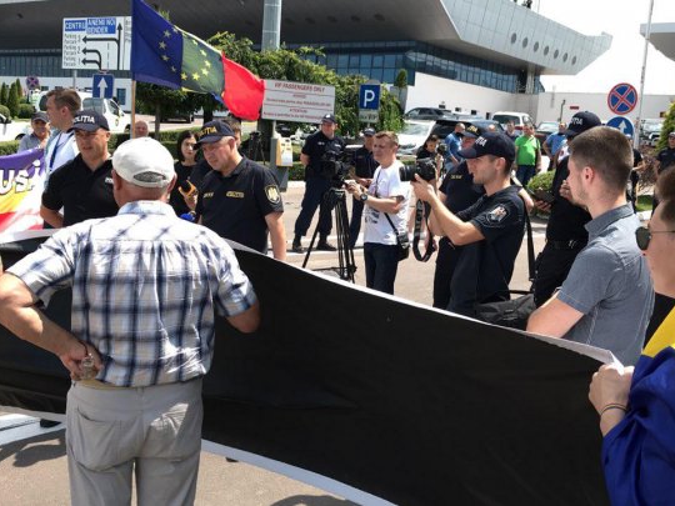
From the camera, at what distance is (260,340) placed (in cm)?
317

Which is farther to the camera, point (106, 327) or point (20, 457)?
point (20, 457)

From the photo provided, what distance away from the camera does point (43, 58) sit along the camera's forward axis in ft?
221

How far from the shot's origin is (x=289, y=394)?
317 centimetres

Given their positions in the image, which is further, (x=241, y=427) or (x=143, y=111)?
(x=143, y=111)

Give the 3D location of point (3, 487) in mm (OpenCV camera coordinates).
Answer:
(-1760, 1239, 3766)

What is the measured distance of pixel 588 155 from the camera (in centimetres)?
286

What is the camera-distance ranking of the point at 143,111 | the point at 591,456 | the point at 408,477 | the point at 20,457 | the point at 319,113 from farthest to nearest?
1. the point at 143,111
2. the point at 319,113
3. the point at 20,457
4. the point at 408,477
5. the point at 591,456

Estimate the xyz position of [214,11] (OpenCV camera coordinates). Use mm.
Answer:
(-8963, -17606, 51519)

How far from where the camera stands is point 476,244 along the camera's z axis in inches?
149

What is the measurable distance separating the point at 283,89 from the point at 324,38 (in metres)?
40.4

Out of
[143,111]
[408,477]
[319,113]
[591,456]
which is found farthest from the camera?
[143,111]

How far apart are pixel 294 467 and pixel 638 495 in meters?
2.07

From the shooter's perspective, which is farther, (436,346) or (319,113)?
(319,113)

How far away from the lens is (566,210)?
159 inches

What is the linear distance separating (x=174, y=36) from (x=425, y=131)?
2128 cm

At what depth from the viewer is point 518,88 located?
65440 mm

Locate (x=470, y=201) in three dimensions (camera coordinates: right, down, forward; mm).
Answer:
(1087, -418, 5676)

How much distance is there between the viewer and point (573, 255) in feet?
12.5

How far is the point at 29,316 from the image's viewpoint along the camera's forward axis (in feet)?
7.57

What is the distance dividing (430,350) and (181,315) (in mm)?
929

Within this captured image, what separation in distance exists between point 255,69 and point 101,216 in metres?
16.3

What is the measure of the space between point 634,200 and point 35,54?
235 ft
